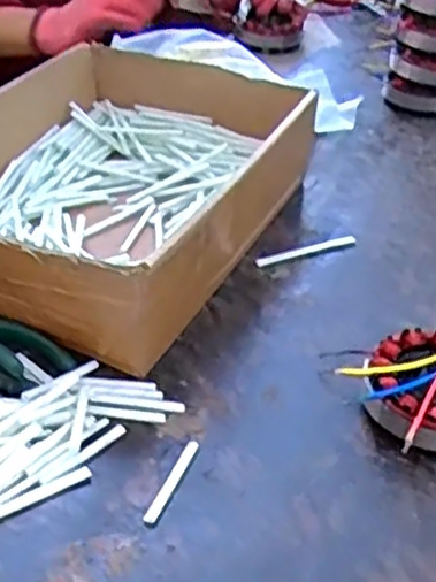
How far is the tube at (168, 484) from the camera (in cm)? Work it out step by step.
Edges: (196, 441), (146, 525)
True size ≈ 5.7 cm
Apparent size = √((196 - 146)² + (525 - 441)²) = 98 px
Focal length ≈ 780 px
Distance from the camera = focal length × true size / apparent size = 780 × 5.7 / 98 = 45.4 cm
